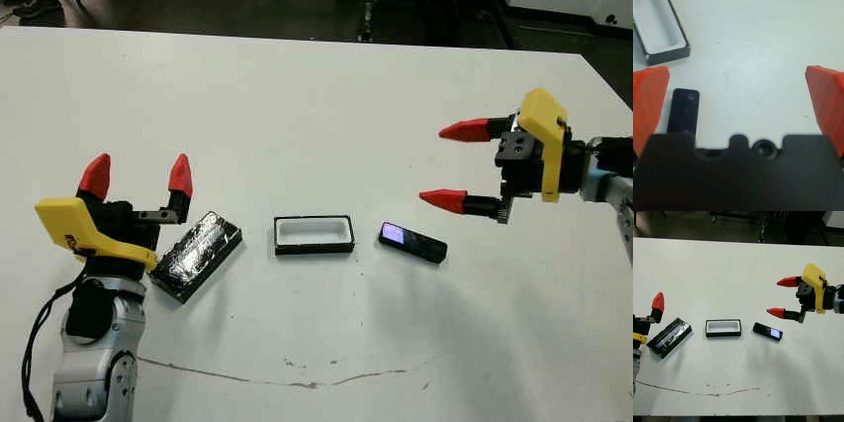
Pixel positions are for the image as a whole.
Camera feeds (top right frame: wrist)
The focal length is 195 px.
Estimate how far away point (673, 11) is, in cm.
22.8
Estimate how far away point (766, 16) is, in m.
0.302
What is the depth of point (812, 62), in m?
0.297
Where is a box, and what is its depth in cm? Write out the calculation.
Pixel: (653, 18)
Opposite edges: (633, 25), (674, 10)
Size in the image = √((674 - 633)² + (25 - 10)²) = 44 px
Actual size ≈ 4.8 cm
Distance from the camera = focal length · actual size / size in the image = 195 · 4.8 / 44 = 21.3 cm
